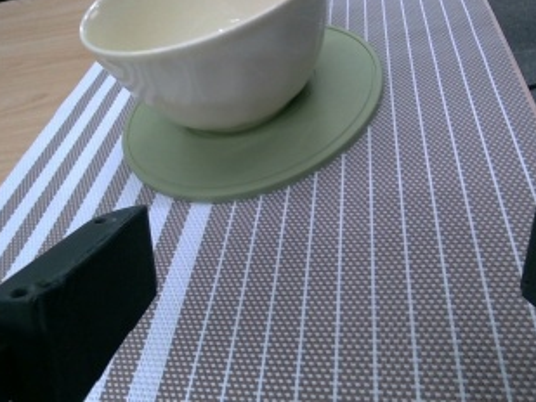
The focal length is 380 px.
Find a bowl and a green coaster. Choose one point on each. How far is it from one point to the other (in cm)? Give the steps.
Bowl: at (203, 51), depth: about 14.2 cm
Green coaster: at (287, 151), depth: about 18.9 cm
Offset in the image plane: about 4.4 cm
Depth offset = 18.9 - 14.2 = 4.7 cm
Distance = sqrt(offset in the image plane^2 + depth offset^2) = sqrt(4.4^2 + 4.7^2) = 6.4 cm
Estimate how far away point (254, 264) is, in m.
0.157
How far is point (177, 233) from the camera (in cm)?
17.8
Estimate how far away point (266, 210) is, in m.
0.174
